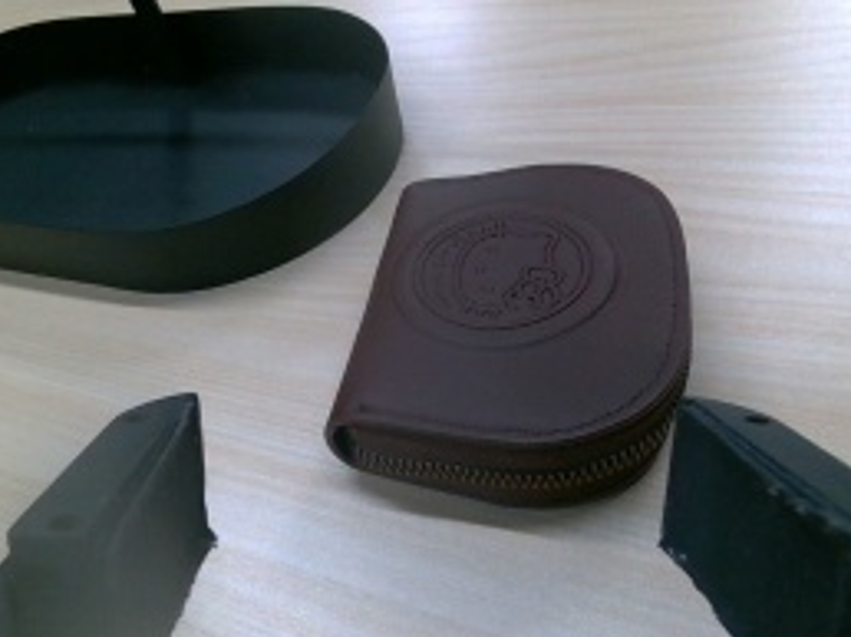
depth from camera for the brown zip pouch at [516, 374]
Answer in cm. 17.1 centimetres
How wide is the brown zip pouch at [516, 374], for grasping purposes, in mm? 85 millimetres
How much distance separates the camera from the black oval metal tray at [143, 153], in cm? 33.2 centimetres
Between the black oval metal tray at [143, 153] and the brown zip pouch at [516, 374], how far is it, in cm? 23.9 centimetres
